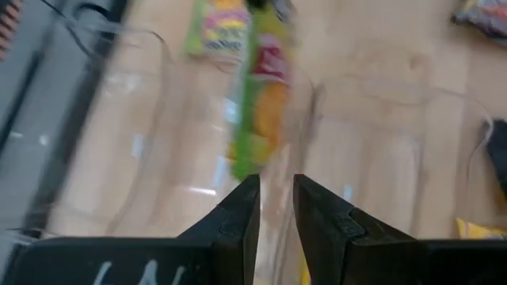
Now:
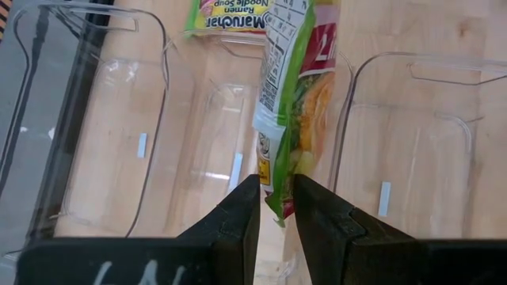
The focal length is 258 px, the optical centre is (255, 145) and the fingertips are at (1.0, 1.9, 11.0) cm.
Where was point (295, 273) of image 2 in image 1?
[280, 273]
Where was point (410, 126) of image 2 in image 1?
[367, 138]
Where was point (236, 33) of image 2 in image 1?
[227, 55]
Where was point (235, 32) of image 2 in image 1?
[226, 53]
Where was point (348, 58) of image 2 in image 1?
[312, 79]
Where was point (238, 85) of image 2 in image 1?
[225, 98]
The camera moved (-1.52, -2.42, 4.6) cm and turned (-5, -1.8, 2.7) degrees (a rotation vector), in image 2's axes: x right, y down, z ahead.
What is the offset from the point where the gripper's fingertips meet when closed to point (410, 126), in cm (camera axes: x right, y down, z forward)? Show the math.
In image 1: (367, 138)
Lens distortion: small
Without the rotation = (367, 138) rotated by (5, 1.8, -2.7) degrees = (377, 110)
Shift in x = 377 − 410 = -33 px
Pixels from centre = 377 − 255 = 122 px
Depth = (focal length × move right − pixels from centre × move ahead) / shift = (258 × (-1.52) − 122 × 4.6) / (-33) = (-392.16 − 561.2) / (-33) = -953.36 / (-33) = 28.9 cm
Right of the camera ≈ 17.6 cm
Down from the camera ≈ -2.1 cm
Offset = (right, down, depth) − fingertips = (17.6, -2.1, 28.9) − (1.0, 1.9, 11.0) = (16.6, -4.0, 17.9) cm
Between the fingers? no
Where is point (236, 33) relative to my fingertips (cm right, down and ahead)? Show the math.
In image 1: (227, 55)
Lens distortion: small
Without the rotation = (227, 55) rotated by (5, 1.8, -2.7) degrees = (229, 31)
Shift in x = 229 − 236 = -7 px, too small to triangulate
Depth ≈ 31.8 cm
Right of the camera = (x − centre x) × depth / focal length = (236 − 255) × 31.8 / 258 = -2.3 cm
Down from the camera = (y − centre y) × depth / focal length = (33 − 145) × 31.8 / 258 = -13.8 cm
Offset = (right, down, depth) − fingertips = (-2.3, -13.8, 31.8) − (1.0, 1.9, 11.0) = (-3.3, -15.7, 20.8) cm
Between the fingers? no
